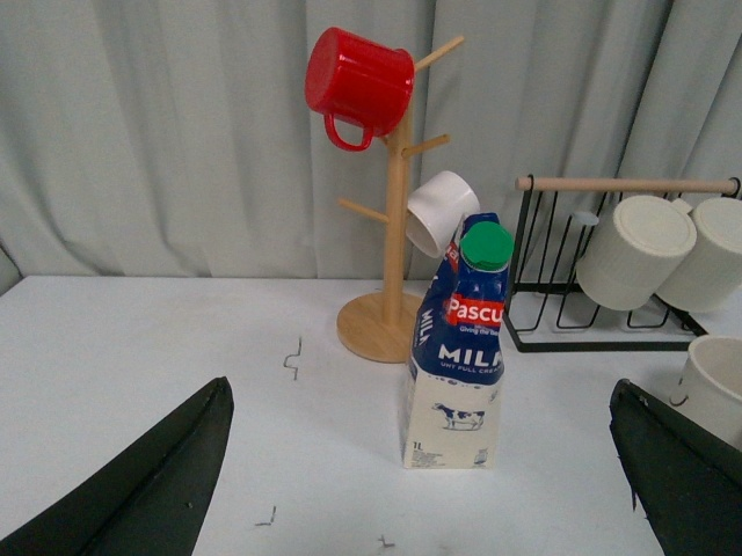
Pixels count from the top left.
Can you tell me if the green cap at 488,243 is narrow enough for a gripper that opens to 50mm? Return JSON. Answer: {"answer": true}
If a person carried the green cap at 488,243 to the small white mug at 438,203, would they be moving it farther from the camera or closer to the camera? Return JSON. Answer: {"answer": "farther"}
camera fixed. does the green cap at 488,243 move left or right to get centred horizontally? Return JSON. Answer: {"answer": "left"}
